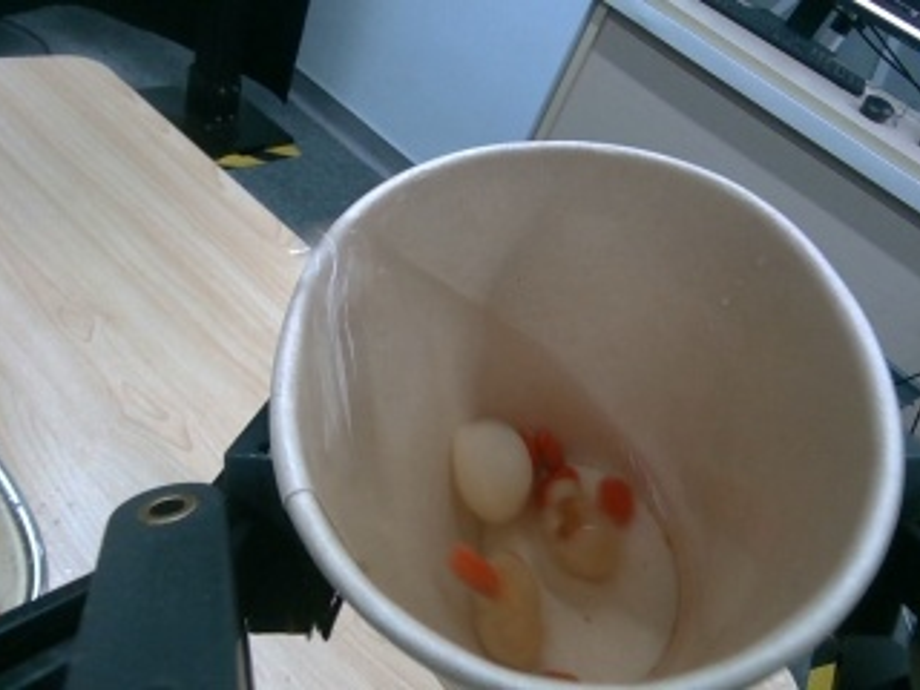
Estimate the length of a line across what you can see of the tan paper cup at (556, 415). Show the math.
Real size ≈ 7.1 cm
Opposite edges: (271, 412), (895, 420)
Size in pixels = √((895 − 271)² + (420 − 412)²) = 624 px
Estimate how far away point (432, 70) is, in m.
1.571
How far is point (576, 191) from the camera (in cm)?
10.4
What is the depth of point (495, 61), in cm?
146.8
